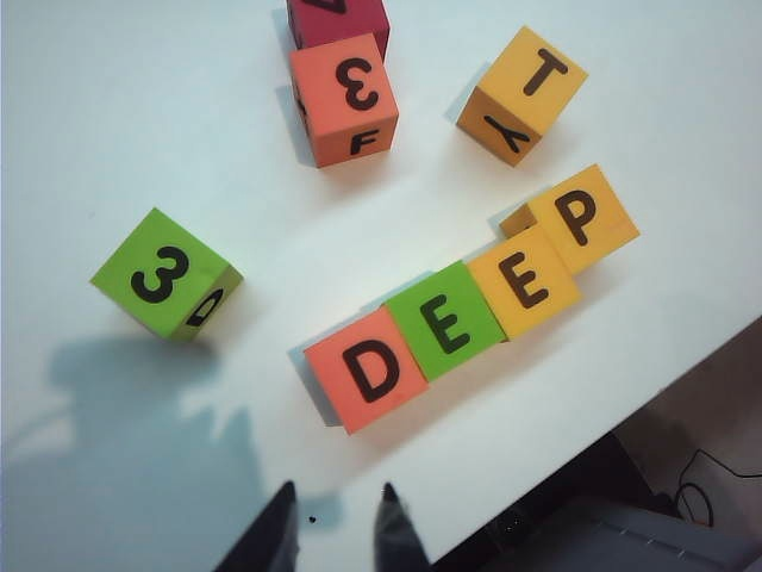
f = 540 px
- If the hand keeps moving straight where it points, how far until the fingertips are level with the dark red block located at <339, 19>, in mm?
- 283 millimetres or so.
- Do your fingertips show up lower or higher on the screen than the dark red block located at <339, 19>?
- In the shot, the fingertips appear lower than the dark red block located at <339, 19>.
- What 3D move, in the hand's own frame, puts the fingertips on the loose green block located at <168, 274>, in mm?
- You'd move 108 millimetres left, 51 millimetres down and 183 millimetres forward.
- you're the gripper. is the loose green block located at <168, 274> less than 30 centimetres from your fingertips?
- Yes.
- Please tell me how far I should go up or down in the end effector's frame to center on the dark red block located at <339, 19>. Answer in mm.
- For the arm to point straight at the dark red block located at <339, 19>, its up/down shift in the gripper's frame is 63 millimetres up.
